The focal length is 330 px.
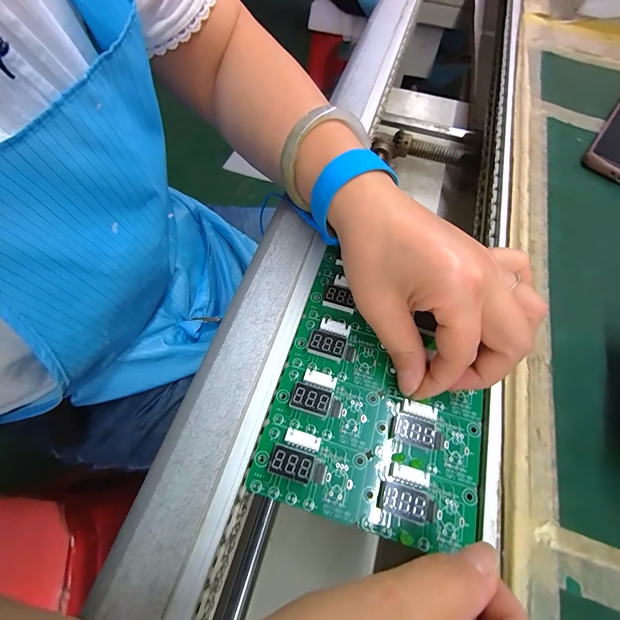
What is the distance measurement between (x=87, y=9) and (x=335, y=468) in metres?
0.293

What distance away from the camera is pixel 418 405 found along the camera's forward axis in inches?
7.76

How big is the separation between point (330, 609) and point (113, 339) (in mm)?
223

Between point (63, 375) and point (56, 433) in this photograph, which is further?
point (56, 433)

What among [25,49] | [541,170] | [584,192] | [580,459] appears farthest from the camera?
[584,192]

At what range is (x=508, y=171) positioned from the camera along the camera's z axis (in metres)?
0.297

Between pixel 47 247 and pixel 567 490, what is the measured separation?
0.306m

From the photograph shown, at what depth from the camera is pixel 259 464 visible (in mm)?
184

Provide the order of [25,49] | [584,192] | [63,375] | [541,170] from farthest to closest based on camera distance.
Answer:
[584,192]
[541,170]
[63,375]
[25,49]

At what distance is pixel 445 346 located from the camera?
6.58 inches

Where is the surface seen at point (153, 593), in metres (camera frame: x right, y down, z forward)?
(-0.071, 0.128, 0.148)

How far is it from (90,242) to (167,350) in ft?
0.508

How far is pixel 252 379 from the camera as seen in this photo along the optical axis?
0.194 metres

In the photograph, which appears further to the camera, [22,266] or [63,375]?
[63,375]

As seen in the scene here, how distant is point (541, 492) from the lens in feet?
0.561

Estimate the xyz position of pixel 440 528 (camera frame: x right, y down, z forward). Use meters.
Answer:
(0.070, 0.117, 0.174)

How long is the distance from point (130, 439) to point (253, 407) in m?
0.223

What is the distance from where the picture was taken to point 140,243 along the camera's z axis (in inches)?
9.01

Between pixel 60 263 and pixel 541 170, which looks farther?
pixel 541 170

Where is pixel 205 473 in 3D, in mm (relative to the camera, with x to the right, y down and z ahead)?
(-55, 85, 171)

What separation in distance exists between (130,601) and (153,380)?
0.679ft

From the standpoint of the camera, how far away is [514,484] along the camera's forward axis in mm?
175

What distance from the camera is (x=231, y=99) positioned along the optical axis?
0.866 feet
